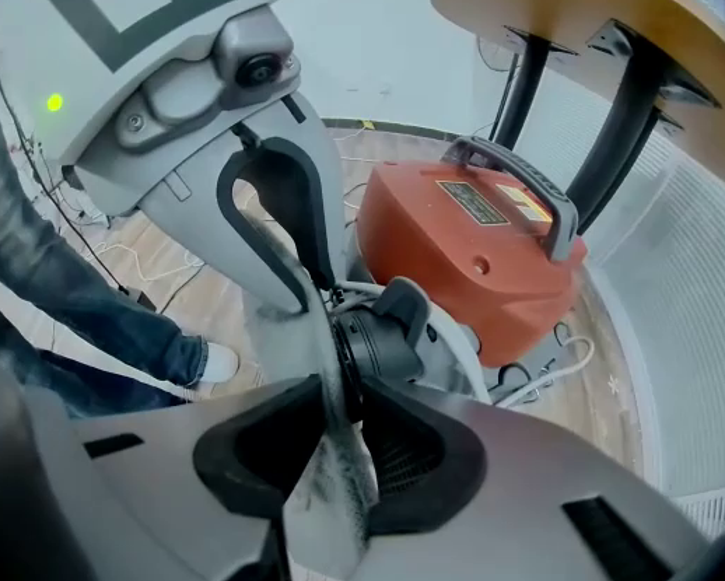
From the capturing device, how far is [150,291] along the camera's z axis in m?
0.522

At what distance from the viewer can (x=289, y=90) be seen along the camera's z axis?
0.240 ft

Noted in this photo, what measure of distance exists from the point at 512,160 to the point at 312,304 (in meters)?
0.187

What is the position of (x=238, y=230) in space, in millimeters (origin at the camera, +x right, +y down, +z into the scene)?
(-55, -27, 83)

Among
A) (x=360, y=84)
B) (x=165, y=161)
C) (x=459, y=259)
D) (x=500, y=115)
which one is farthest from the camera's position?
(x=360, y=84)

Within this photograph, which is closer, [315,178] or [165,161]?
[165,161]

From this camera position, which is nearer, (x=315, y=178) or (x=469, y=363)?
(x=315, y=178)

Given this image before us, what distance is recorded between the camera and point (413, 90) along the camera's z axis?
1229mm

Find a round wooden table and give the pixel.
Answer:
(591, 27)

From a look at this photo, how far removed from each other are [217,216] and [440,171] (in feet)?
0.628

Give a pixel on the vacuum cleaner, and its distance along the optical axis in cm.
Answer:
(479,249), 12.6 cm

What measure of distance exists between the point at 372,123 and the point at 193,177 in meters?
1.951

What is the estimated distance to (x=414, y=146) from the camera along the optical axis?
4.471 ft

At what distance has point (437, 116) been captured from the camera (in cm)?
138.7

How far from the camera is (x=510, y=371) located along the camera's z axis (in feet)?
0.545

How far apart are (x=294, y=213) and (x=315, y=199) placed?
2.3cm

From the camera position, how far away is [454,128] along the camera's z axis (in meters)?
1.443

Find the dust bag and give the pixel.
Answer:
(332,486)

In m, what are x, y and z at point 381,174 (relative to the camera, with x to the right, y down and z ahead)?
(0.017, -0.095, 0.158)

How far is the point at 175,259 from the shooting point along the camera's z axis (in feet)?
1.973
